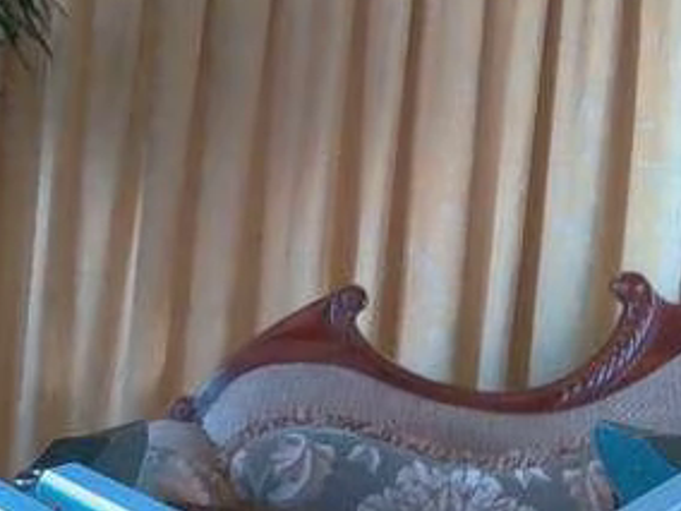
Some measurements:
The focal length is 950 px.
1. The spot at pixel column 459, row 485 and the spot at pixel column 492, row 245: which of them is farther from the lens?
the spot at pixel column 492, row 245
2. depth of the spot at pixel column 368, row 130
roughly 246 cm
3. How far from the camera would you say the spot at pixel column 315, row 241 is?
roughly 248 cm
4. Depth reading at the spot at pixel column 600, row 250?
roughly 243 cm
